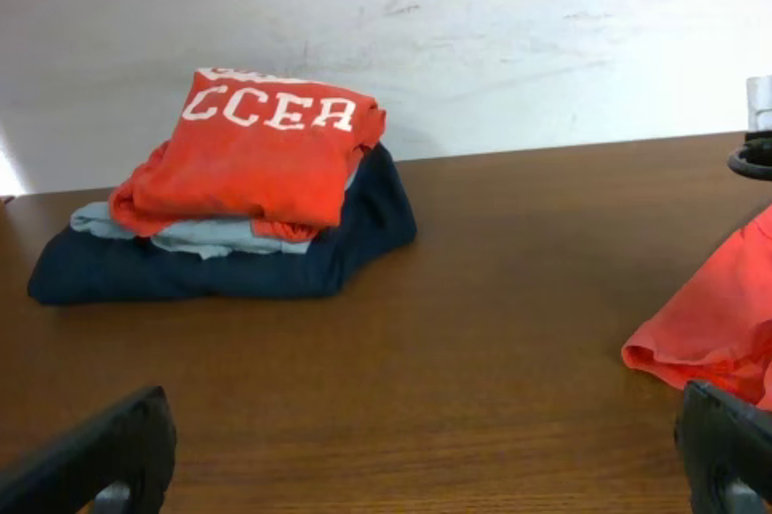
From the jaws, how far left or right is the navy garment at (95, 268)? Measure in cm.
It's 26.6cm left.

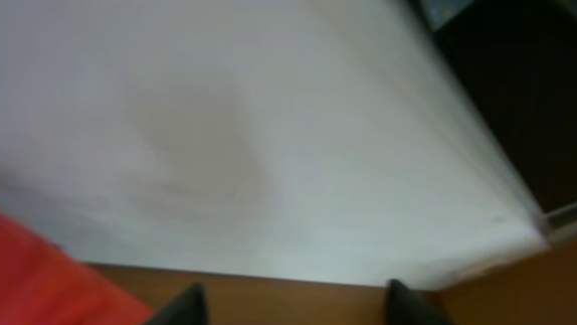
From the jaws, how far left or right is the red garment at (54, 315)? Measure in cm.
It's 14.9cm left.

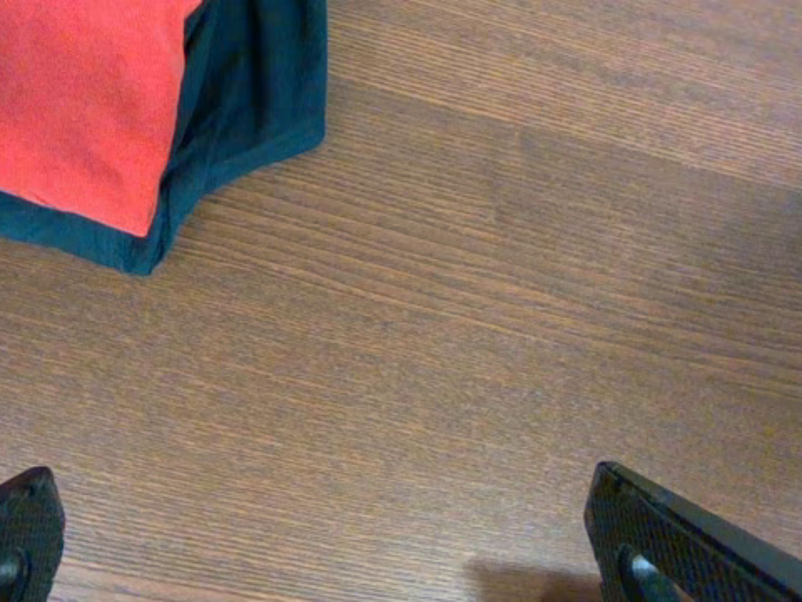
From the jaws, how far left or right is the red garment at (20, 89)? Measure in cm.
It's 9.1cm left.

